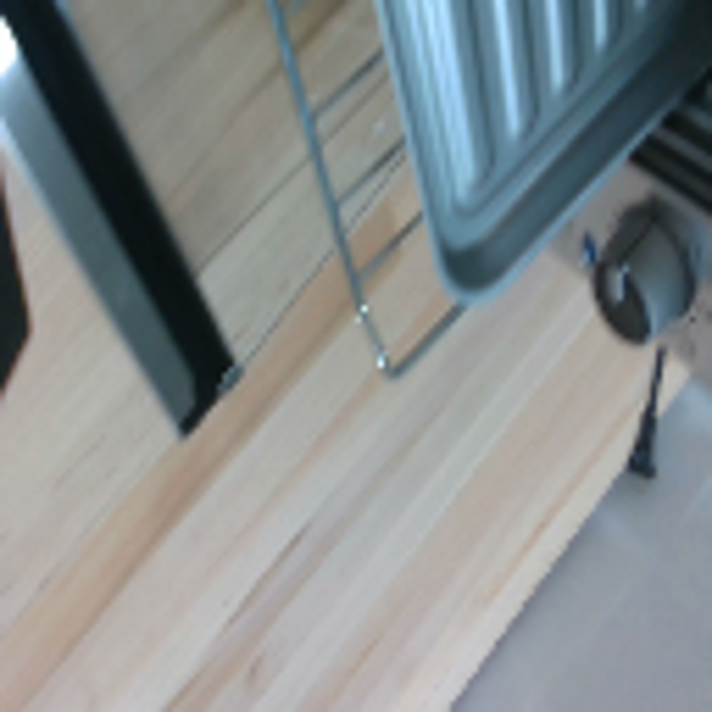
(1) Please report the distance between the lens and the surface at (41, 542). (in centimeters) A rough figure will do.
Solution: 31 centimeters
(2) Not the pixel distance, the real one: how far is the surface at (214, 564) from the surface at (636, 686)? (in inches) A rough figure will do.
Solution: 17 inches
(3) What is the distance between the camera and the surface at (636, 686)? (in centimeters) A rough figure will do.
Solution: 63 centimeters
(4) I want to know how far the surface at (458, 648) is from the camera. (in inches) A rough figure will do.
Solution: 24 inches
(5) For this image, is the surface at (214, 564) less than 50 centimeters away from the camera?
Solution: yes
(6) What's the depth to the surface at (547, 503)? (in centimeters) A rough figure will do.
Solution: 60 centimeters
